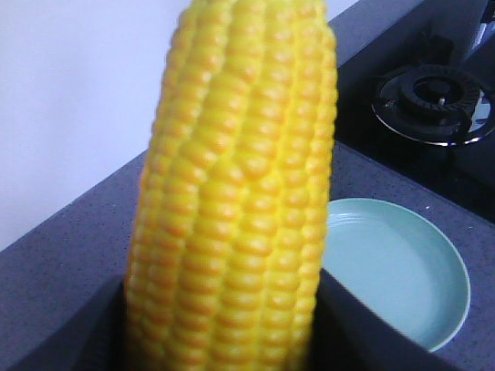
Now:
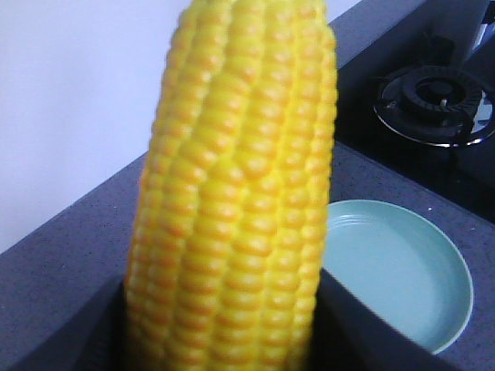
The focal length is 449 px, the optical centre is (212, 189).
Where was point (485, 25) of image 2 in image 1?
[484, 25]
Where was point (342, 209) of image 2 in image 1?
[340, 207]
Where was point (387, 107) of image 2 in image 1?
[386, 106]
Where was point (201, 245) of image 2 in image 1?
moved
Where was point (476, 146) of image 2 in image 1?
[474, 145]
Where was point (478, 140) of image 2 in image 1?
[475, 139]
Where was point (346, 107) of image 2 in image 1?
[345, 106]
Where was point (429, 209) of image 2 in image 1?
[427, 207]
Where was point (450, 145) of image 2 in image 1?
[448, 144]
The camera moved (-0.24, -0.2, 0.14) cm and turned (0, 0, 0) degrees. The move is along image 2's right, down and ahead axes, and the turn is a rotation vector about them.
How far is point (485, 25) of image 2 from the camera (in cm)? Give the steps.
Match in image 1: (484, 25)
Lens distortion: small
With the camera's turn undone = (484, 25) rotated by (0, 0, 0) degrees = (484, 25)
Parallax in x = 484 − 485 = -1 px, too small to triangulate
Depth ≈ 83.3 cm
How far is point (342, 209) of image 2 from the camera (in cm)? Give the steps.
Match in image 1: (340, 207)
Lens distortion: small
With the camera's turn undone = (340, 207) rotated by (0, 0, 0) degrees = (340, 207)
Parallax in x = 340 − 342 = -2 px, too small to triangulate
Depth ≈ 55.5 cm
